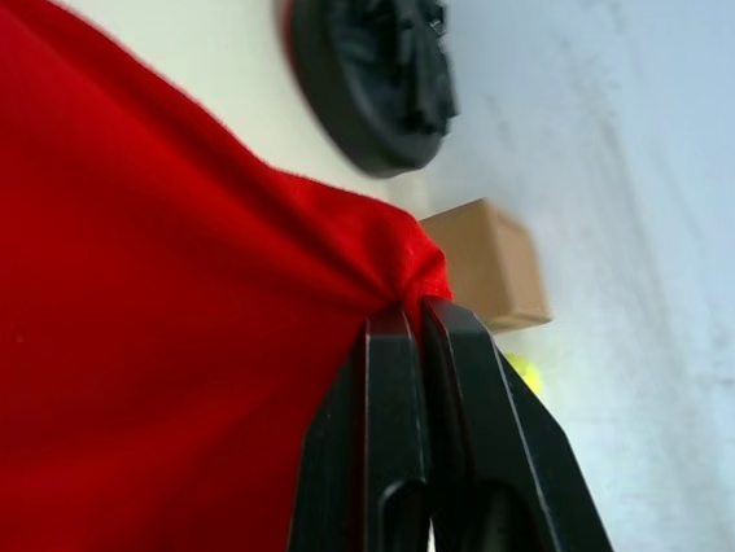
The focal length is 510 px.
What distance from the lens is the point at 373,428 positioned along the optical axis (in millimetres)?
62

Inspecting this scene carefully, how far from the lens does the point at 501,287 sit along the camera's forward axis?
40.5 centimetres

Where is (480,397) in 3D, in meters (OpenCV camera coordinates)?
(0.014, 0.015, 0.065)

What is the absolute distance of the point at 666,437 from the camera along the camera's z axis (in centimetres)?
50.9

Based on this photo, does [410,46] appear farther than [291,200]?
Yes

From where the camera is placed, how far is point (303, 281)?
0.340ft

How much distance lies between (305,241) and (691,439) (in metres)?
0.55

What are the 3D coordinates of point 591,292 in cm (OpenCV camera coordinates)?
(22.9, 1.7, 52.1)

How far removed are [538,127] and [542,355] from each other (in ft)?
0.79

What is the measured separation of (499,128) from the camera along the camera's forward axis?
530 mm

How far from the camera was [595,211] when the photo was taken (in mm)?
510

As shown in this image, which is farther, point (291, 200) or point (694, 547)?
point (694, 547)

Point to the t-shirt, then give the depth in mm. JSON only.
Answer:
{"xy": [406, 274], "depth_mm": 96}

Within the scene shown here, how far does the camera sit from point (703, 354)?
0.49 metres

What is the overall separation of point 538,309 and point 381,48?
27.1cm

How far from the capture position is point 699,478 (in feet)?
1.65

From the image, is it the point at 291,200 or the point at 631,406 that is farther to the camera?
the point at 631,406

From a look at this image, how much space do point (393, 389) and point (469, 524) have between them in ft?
0.06
